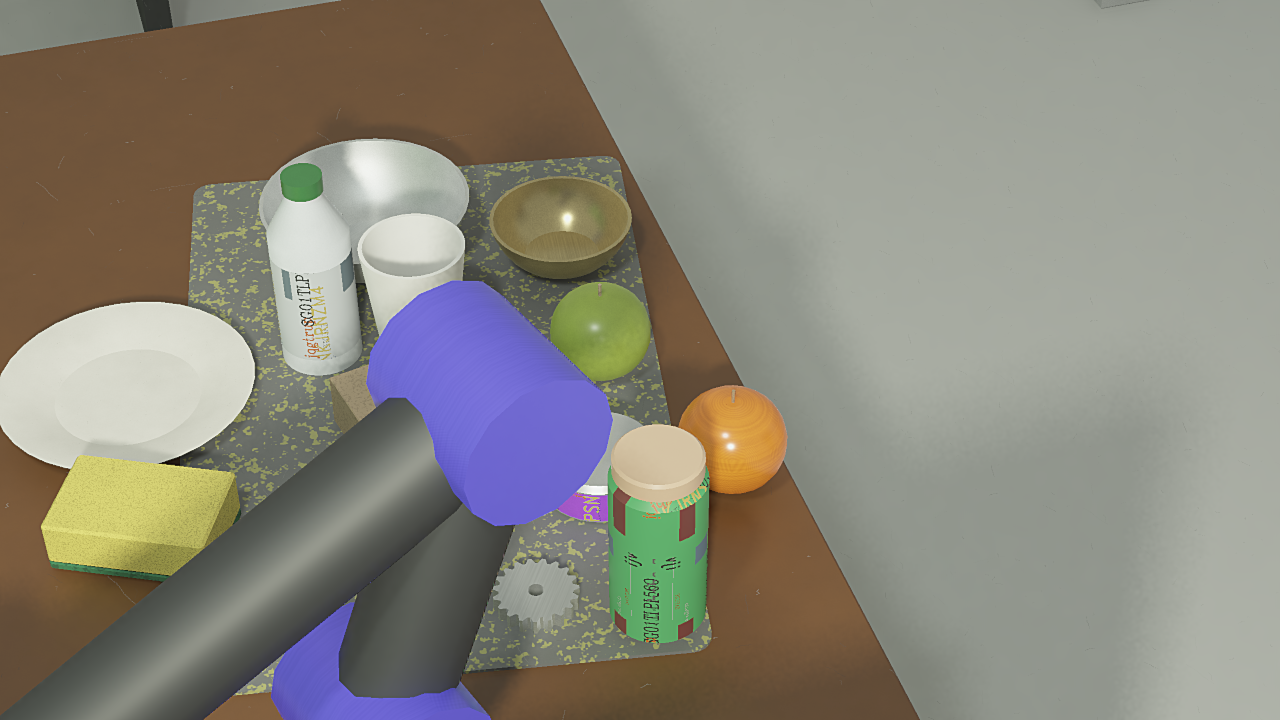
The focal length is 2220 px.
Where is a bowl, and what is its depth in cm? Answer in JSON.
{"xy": [560, 225], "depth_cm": 180.1}
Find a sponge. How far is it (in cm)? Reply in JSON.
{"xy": [137, 517], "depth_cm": 150.1}
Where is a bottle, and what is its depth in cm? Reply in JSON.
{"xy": [313, 276], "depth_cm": 161.1}
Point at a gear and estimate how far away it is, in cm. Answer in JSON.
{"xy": [542, 606], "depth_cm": 147.8}
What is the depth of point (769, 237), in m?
3.014
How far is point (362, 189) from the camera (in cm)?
182.0
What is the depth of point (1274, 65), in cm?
333.1
